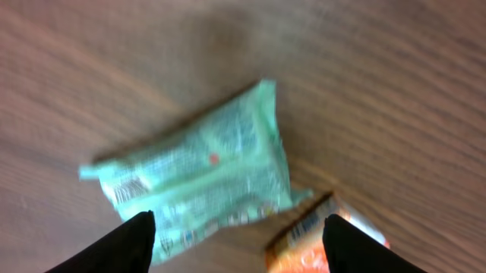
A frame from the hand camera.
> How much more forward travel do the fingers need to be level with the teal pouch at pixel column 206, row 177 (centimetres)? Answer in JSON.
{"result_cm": 6.1}
